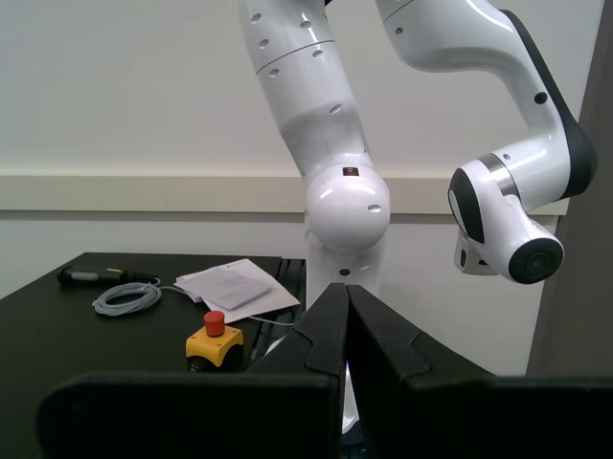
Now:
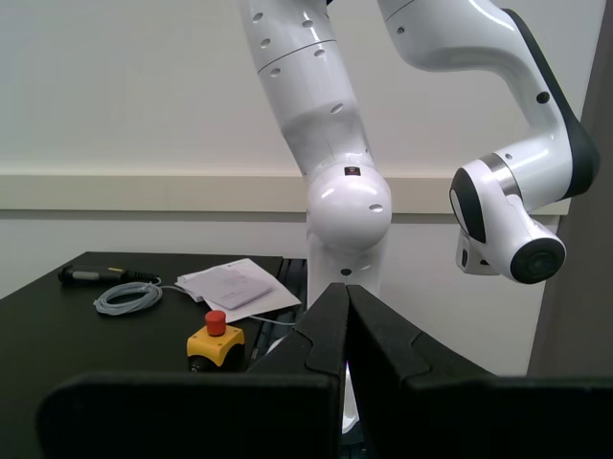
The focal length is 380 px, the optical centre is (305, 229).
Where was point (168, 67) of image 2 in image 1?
out of view
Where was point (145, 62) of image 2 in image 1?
out of view
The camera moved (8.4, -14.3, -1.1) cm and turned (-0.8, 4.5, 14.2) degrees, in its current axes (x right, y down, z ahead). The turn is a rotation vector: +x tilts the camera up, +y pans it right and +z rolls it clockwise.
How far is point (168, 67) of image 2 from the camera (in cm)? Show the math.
Match in image 1: out of view, so can't triangulate
Depth by eye ≈ 60.8 cm
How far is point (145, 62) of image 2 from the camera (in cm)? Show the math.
Match in image 1: out of view, so can't triangulate
Depth by eye ≈ 60.5 cm
